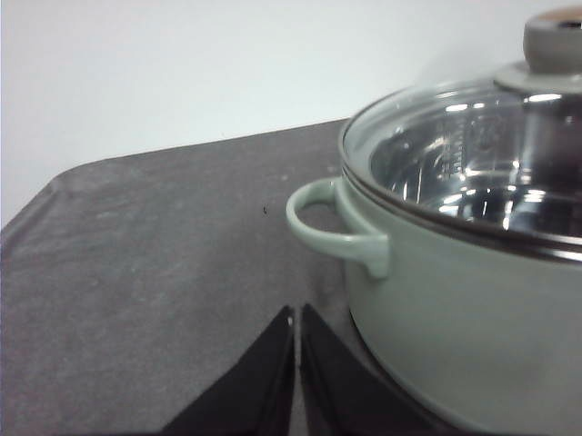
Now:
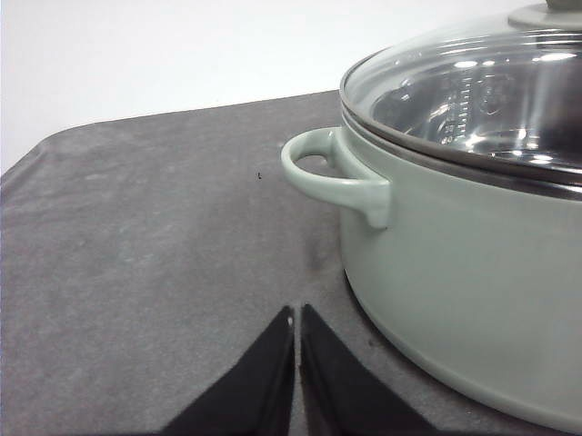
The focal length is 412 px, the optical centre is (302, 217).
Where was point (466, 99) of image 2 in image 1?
[460, 139]
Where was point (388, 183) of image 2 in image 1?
[386, 237]
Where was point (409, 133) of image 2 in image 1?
[404, 176]
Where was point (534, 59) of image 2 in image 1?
[523, 100]
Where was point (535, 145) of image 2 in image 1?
[528, 178]
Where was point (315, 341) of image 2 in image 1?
on the gripper
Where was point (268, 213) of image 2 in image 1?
[274, 248]
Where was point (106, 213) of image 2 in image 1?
[118, 251]
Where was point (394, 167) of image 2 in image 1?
[391, 223]
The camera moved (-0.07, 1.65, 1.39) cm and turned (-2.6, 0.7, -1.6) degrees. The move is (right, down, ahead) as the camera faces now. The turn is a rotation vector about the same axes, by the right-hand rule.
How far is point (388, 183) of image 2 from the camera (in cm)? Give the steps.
Same point in image 1: (386, 237)
Lens distortion: small
Without the rotation = (386, 237) rotated by (2.6, -0.7, 1.6) degrees = (380, 221)
Shift in y = 221 - 183 = 38 px
Pixels from centre = 221 - 217 = 4 px
Depth = (focal length * move down - pixels from centre * move ahead) / shift = (412 * 1.65 - 4 * 1.39) / 38 = (679.8 - 5.56) / 38 = 674.24 / 38 = 17.7 cm
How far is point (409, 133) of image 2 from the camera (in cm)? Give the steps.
Same point in image 1: (404, 176)
Lens distortion: small
Without the rotation = (404, 176) rotated by (2.6, -0.7, 1.6) degrees = (401, 160)
Shift in y = 160 - 133 = 27 px
Pixels from centre = 160 - 217 = -57 px
Depth = (focal length * move down - pixels from centre * move ahead) / shift = (412 * 1.65 - (-57) * 1.39) / 27 = (679.8 - (-79.23)) / 27 = 759.03 / 27 = 28.1 cm
